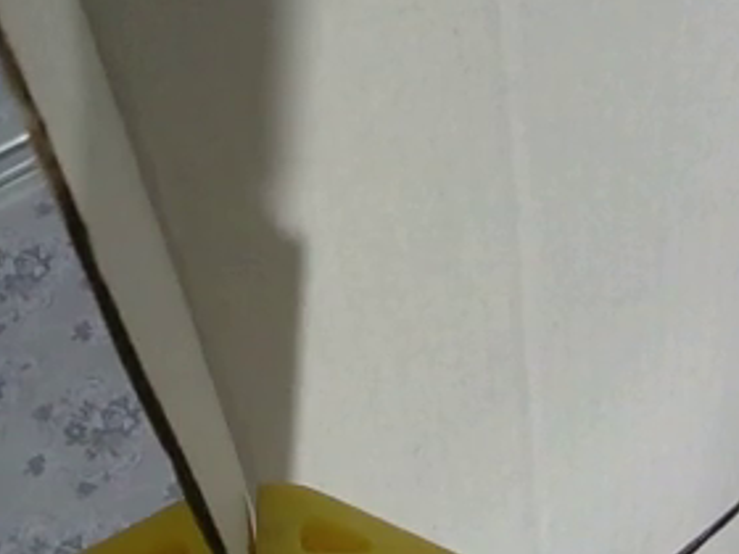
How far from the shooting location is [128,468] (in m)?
0.640

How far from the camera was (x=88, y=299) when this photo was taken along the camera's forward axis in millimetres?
665

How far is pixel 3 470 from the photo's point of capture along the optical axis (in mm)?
620

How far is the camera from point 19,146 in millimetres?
661

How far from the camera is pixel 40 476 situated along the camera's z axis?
625 mm

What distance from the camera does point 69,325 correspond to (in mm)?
657

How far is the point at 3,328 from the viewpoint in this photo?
64.5 centimetres

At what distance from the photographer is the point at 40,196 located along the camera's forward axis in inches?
26.69
